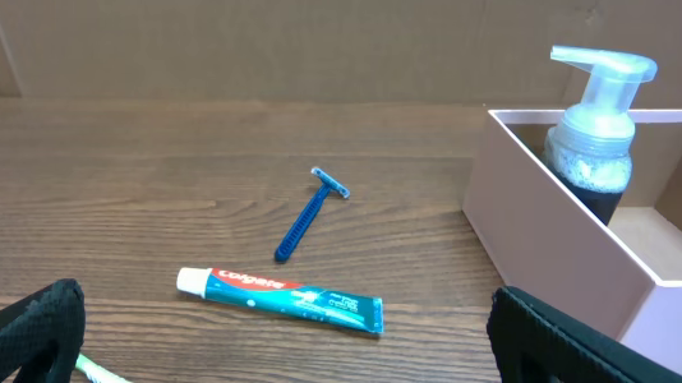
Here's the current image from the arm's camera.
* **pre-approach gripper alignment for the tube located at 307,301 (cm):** 1.2 to the right; 14.0 down
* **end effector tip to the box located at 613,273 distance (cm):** 19.6
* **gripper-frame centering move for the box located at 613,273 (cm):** 16.1 to the right; 7.1 down
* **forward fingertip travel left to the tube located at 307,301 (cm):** 13.6
